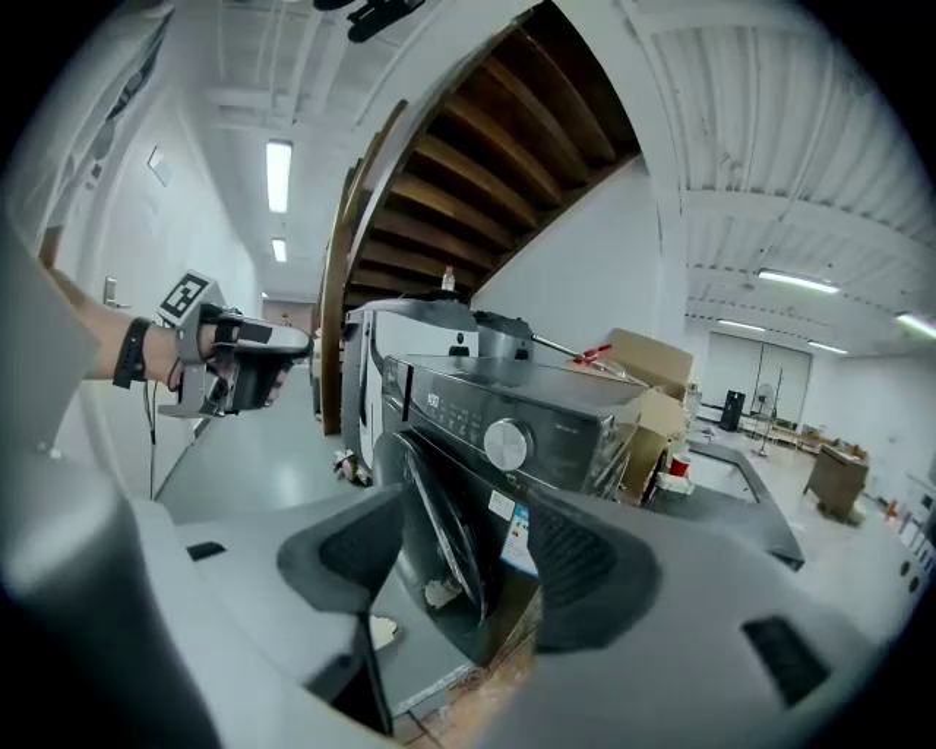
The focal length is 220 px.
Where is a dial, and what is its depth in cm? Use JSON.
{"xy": [509, 442], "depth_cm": 26.7}
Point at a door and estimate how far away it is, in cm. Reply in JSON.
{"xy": [436, 531], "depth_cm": 31.0}
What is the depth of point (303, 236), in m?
2.64
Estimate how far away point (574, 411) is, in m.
0.23
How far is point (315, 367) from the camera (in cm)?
184.3
